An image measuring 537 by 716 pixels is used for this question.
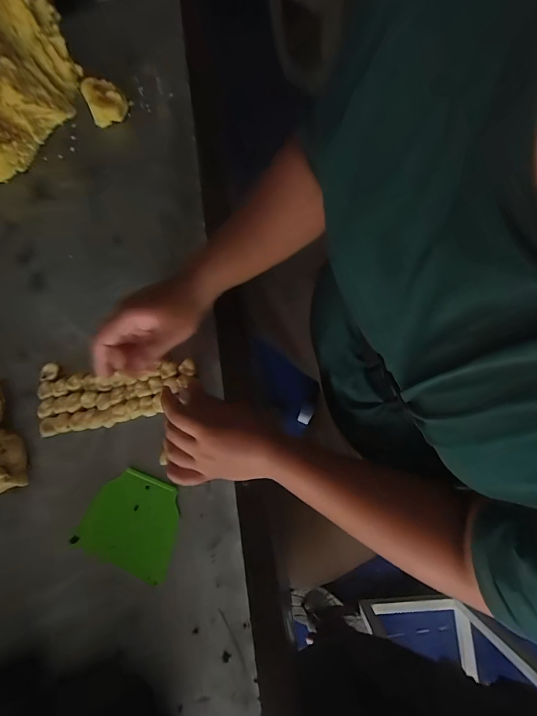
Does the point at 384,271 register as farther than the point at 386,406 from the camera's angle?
No

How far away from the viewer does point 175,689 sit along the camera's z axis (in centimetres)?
37.5

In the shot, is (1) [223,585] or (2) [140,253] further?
(2) [140,253]

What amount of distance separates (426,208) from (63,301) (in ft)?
1.596

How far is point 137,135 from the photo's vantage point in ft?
1.920

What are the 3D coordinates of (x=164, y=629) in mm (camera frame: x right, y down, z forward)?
(-117, 309, 391)

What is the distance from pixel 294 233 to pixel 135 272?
0.845 feet

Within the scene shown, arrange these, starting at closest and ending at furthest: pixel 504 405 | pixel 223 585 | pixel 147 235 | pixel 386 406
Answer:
1. pixel 504 405
2. pixel 386 406
3. pixel 223 585
4. pixel 147 235

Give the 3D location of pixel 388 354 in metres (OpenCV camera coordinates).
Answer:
(0.107, -0.002, 0.310)

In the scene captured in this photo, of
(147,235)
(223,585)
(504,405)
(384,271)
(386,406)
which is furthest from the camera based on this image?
(147,235)

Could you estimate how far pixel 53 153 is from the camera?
548 millimetres

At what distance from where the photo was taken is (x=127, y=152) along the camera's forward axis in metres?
0.593

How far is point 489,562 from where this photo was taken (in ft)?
0.810

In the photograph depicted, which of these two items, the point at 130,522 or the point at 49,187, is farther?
the point at 49,187

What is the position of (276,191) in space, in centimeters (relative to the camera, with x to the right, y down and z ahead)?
(0.9, -16.5, 35.8)

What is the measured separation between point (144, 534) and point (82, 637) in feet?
0.399

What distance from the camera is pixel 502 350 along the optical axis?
0.186 metres

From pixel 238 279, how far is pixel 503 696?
25.91 inches

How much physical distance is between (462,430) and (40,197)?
61.9cm

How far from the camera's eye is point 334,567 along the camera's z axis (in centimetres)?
47.4

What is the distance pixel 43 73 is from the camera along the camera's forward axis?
0.551m

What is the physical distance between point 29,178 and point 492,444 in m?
0.662

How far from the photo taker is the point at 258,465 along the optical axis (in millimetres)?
380
